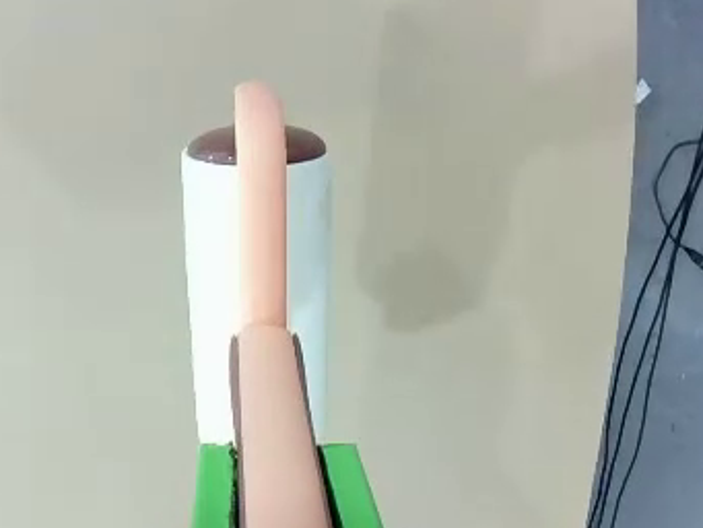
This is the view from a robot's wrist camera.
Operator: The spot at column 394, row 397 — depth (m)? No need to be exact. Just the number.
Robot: 0.32
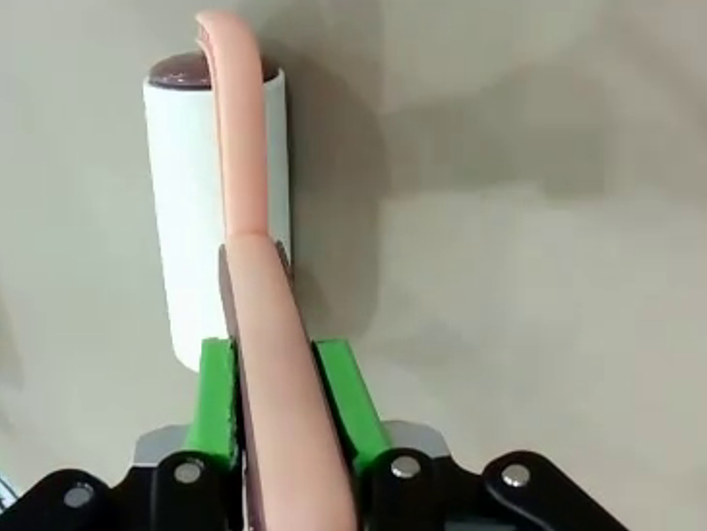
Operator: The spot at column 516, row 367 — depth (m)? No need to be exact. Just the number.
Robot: 0.22
